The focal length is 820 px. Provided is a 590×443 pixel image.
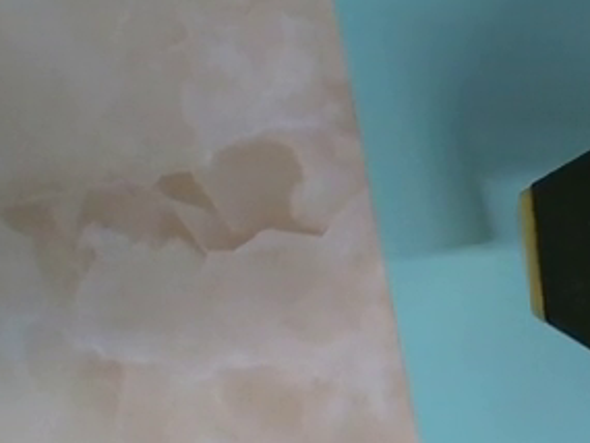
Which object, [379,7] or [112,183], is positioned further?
[379,7]

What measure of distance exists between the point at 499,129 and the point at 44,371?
0.519 ft

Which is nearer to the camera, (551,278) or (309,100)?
(551,278)

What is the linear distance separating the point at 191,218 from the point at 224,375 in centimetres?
3.9

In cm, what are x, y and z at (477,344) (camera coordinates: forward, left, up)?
(24.0, -5.5, -3.7)

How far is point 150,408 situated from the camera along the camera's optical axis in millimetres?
186

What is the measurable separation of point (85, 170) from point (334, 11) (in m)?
0.087

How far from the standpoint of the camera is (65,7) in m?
0.193

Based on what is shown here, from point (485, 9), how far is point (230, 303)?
0.439 feet

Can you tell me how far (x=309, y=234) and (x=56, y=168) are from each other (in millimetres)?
66

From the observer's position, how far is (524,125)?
266 mm

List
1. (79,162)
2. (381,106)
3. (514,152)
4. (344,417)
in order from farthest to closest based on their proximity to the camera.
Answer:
1. (514,152)
2. (381,106)
3. (344,417)
4. (79,162)

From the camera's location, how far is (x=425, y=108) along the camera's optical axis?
0.245m

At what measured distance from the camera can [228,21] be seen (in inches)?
8.45

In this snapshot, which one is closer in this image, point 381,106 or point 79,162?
point 79,162

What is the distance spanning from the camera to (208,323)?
0.197 metres

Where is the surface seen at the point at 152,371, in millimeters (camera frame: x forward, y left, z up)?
(188, 33, -35)

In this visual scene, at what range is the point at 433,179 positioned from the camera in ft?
0.793

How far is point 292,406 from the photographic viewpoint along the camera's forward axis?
20.5 cm

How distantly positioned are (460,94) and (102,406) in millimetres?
143

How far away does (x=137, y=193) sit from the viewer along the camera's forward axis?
19.4 cm

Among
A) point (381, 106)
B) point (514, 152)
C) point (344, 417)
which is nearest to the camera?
point (344, 417)

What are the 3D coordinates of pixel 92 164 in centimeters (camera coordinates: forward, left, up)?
(19.0, 4.6, 1.3)
